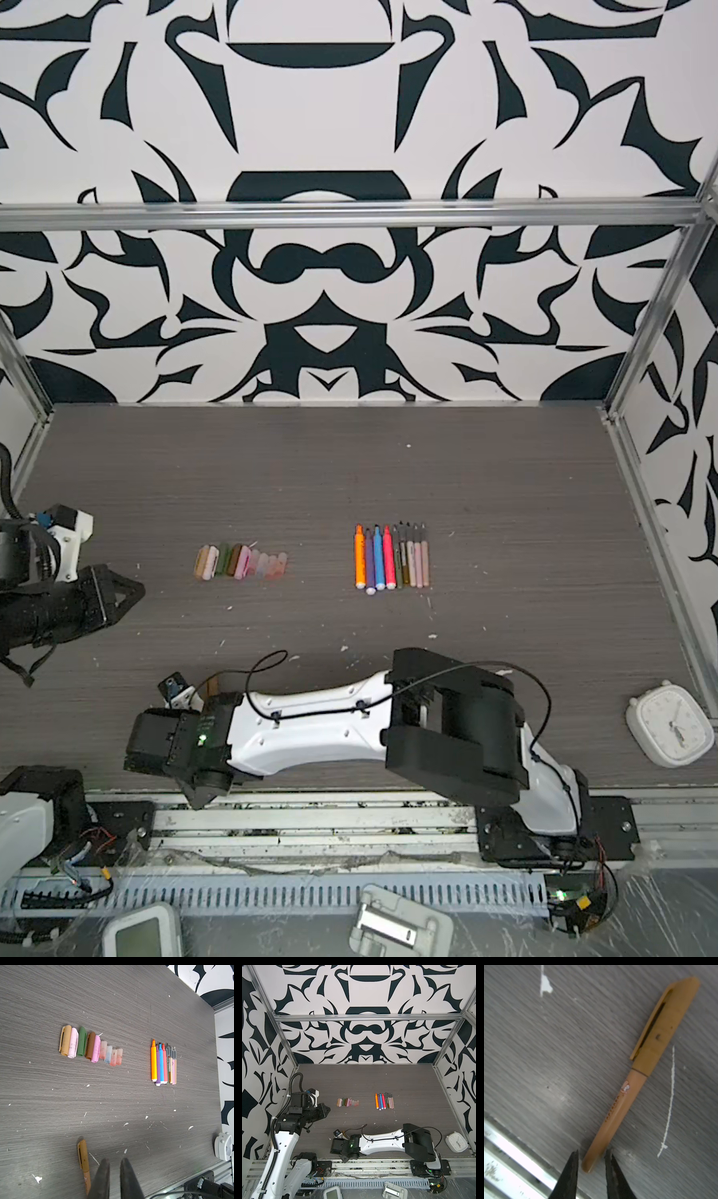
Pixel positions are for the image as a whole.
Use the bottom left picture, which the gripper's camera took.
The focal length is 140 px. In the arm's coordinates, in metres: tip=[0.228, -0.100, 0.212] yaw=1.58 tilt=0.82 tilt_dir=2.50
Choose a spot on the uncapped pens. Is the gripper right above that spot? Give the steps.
Uncapped pens: pixel (162, 1064)
Where the gripper would land: (51, 1131)
Gap right in the picture ≈ 0.306 m
Gap up in the picture ≈ 0.166 m
Picture right, in the arm's axes = (cos(yaw), sin(yaw)) = (cos(1.58), sin(1.58)) = (-0.009, 1.000)
Picture up, in the arm's axes = (-sin(yaw), cos(yaw)) = (-1.000, -0.009)
Move = gap right · picture right + gap up · picture up = 0.306 · (-0.009, 1.000) + 0.166 · (-1.000, -0.009) = (-0.169, 0.305) m
New position = tip + move = (0.228, -0.100) + (-0.169, 0.305) = (0.059, 0.205) m
Distance to move = √((-0.169)² + 0.305²) = 0.349 m
Lined up (within 0.02 m)? 0.349 ≥ 0.02, so no
